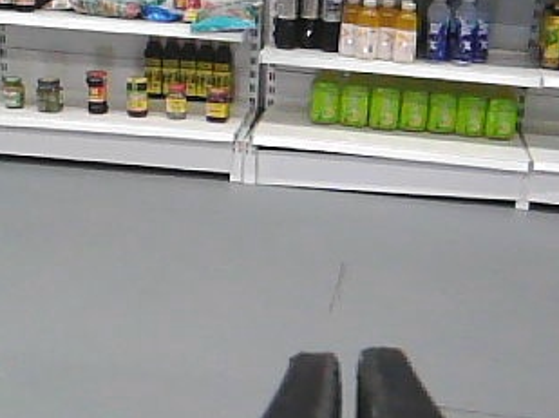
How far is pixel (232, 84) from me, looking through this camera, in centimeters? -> 305.8 cm
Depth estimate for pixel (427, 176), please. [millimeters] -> 2826 mm
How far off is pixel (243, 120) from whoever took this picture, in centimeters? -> 301.0 cm
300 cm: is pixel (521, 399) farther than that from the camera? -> no
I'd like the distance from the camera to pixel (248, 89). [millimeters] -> 3138 mm
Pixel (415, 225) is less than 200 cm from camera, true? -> no
